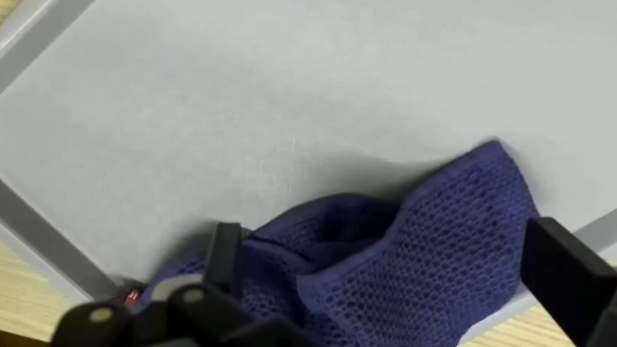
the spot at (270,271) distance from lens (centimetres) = 30.7
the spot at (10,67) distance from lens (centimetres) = 26.8
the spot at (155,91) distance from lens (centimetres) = 27.8
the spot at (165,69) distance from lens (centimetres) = 27.3
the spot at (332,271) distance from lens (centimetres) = 25.0
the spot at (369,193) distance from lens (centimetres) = 30.1
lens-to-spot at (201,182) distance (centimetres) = 29.9
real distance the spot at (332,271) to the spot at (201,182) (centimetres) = 9.7
